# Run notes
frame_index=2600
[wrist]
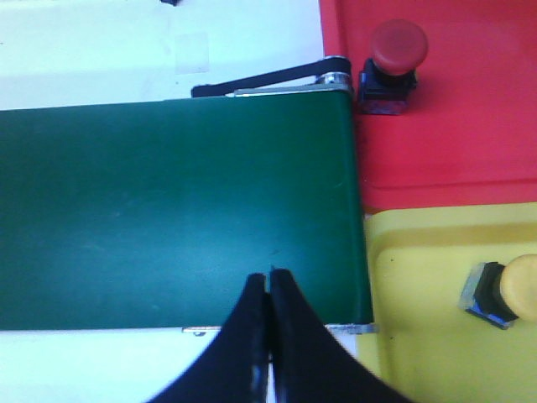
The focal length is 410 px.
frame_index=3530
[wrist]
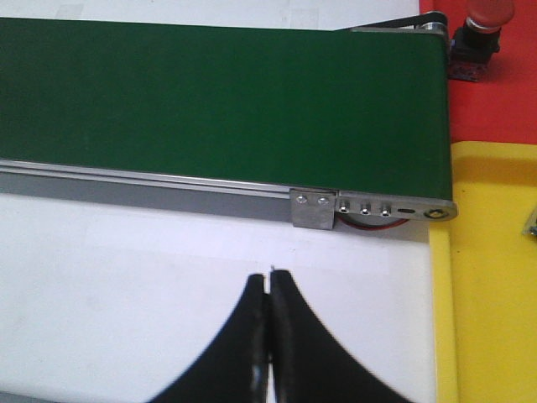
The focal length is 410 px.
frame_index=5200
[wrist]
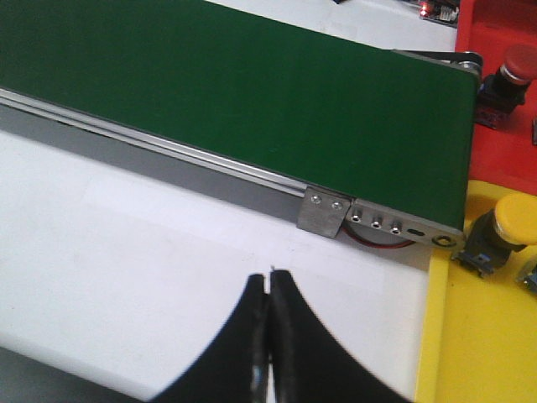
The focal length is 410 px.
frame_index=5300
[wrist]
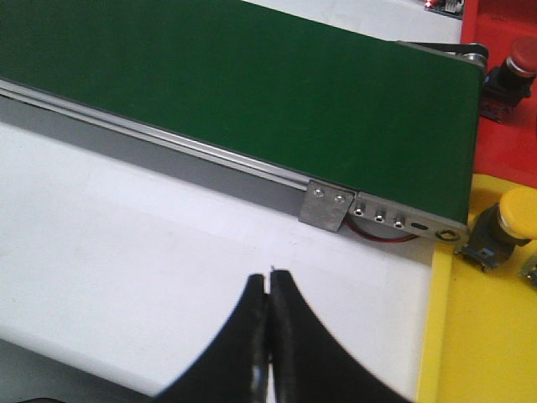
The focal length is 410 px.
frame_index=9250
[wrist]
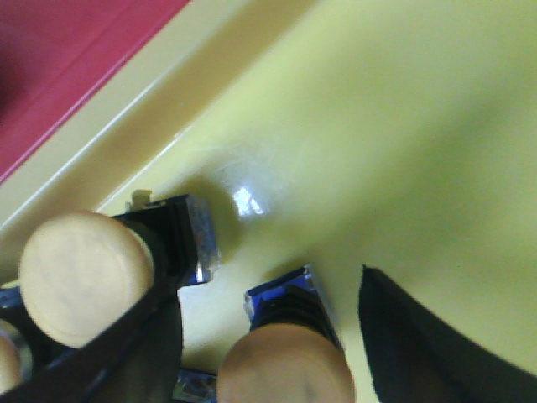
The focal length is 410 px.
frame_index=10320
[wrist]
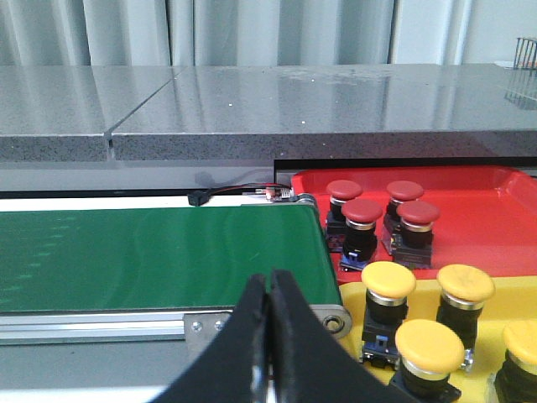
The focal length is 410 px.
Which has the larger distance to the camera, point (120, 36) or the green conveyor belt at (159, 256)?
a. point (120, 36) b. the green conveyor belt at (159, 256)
a.
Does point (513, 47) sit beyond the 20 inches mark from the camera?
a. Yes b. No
a.
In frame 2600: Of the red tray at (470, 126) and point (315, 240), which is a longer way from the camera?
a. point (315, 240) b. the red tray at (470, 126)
b.
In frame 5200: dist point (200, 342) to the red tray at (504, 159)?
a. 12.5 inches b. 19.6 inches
a.
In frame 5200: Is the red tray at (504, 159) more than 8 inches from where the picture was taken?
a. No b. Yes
b.
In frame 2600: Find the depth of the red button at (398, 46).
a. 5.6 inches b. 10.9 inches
b.
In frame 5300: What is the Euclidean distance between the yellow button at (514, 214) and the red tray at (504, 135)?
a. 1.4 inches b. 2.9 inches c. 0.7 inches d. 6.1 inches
d.
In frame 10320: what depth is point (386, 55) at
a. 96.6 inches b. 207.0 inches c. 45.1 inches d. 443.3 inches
c.
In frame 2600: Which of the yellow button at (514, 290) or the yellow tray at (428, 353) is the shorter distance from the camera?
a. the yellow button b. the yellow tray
a.
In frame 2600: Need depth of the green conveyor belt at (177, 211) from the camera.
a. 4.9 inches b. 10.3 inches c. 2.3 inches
b.
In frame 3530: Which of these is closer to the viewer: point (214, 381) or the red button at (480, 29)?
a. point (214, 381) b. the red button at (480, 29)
a.
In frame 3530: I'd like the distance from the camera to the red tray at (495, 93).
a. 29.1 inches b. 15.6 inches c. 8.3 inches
b.
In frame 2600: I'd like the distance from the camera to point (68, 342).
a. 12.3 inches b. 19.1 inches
a.
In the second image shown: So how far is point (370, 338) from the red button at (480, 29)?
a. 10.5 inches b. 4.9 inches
a.
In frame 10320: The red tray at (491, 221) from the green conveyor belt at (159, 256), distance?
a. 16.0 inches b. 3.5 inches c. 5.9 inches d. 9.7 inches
a.
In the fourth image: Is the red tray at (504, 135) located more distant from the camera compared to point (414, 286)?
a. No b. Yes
b.
